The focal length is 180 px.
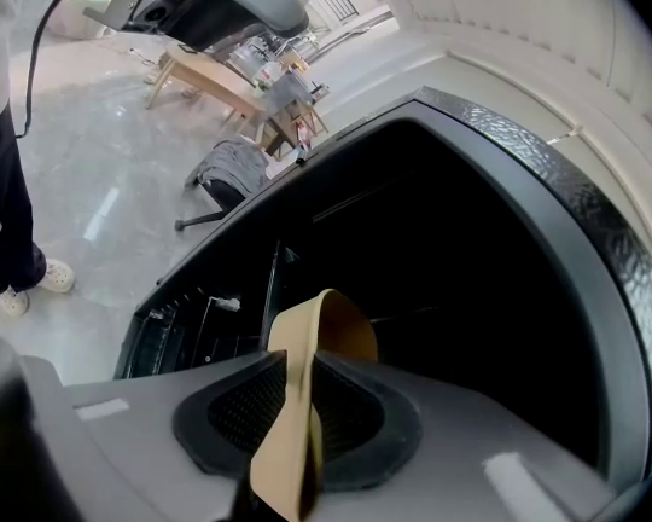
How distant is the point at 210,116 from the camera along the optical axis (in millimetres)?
1236

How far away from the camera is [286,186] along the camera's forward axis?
0.123 meters

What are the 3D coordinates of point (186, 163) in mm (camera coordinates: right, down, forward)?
(-891, -649, 912)

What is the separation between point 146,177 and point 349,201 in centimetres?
118.7

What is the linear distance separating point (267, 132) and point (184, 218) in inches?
60.51

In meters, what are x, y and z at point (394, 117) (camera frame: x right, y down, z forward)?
(0.041, -0.081, 0.088)

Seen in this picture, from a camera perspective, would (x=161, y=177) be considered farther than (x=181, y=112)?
No

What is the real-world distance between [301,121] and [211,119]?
89.4 cm

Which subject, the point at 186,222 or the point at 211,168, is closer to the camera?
the point at 211,168

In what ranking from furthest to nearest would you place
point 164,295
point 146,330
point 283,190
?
1. point 146,330
2. point 164,295
3. point 283,190

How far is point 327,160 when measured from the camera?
0.109 metres

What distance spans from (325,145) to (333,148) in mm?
13

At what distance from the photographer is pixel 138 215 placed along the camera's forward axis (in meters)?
0.600

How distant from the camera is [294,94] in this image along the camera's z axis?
5.184 ft

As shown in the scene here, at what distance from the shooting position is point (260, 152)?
0.844 m

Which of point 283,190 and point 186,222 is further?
point 186,222

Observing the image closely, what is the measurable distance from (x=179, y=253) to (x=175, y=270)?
28.39 inches

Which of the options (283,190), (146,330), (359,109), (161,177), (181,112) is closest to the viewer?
(283,190)

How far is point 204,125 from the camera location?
3.751 ft

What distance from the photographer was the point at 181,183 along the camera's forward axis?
2.793 feet

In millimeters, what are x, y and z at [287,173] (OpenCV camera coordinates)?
(-28, -67, 130)

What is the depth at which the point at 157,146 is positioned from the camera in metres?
0.745

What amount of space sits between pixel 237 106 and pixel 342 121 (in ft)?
3.574
